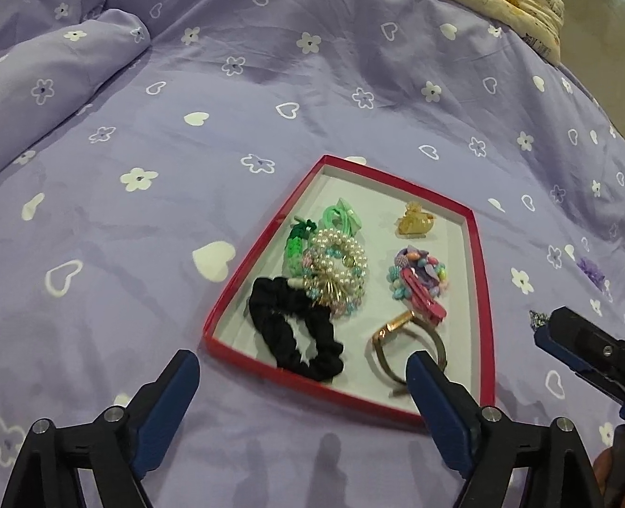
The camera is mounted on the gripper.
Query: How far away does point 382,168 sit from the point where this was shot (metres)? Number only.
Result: 0.407
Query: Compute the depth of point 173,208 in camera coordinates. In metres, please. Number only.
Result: 0.264
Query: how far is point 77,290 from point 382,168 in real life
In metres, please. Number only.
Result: 0.400
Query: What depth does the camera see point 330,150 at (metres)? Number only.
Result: 0.407
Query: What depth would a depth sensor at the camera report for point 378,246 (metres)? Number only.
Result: 0.302
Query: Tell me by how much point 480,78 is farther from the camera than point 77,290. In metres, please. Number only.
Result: 0.274
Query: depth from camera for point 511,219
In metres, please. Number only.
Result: 0.399
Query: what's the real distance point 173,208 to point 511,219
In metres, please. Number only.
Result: 0.485
